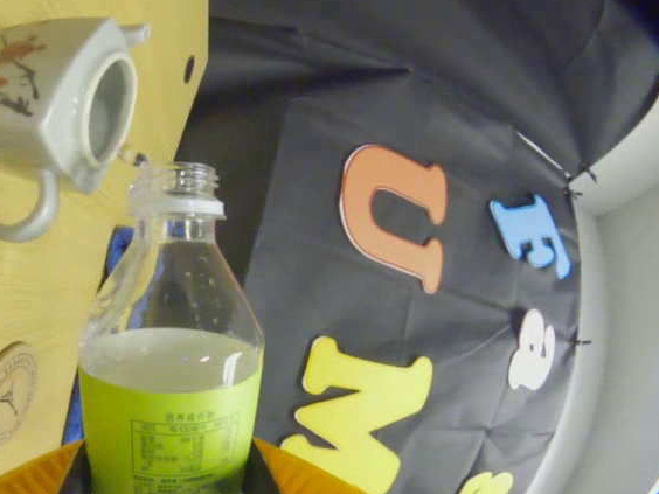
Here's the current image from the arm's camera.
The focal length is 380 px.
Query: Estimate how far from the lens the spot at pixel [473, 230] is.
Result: Roughly 37.8 inches.
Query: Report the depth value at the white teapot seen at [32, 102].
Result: 3.1 inches from the camera.
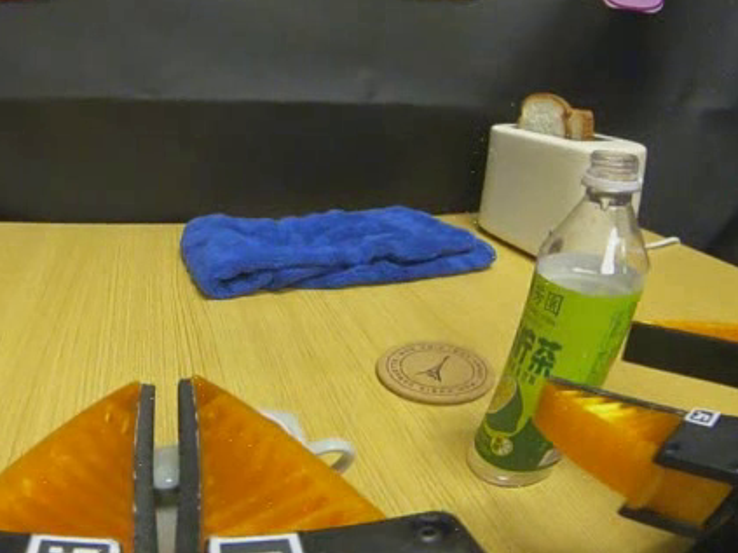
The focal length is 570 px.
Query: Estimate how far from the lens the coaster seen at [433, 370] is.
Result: Roughly 16.2 inches.
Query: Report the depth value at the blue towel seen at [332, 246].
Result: 22.3 inches from the camera.
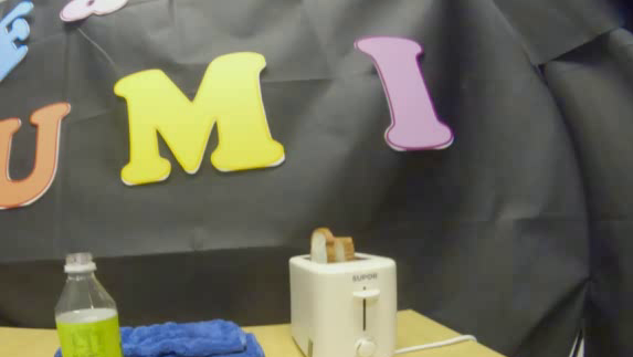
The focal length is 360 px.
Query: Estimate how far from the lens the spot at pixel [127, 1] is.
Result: Roughly 34.1 inches.
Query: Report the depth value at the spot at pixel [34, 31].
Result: 32.4 inches from the camera.
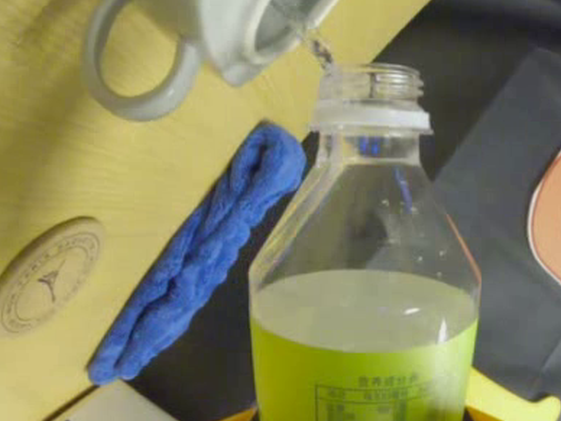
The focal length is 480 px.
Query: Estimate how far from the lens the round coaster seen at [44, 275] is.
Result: Roughly 10.6 inches.
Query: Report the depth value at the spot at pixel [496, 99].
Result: 26.5 inches from the camera.
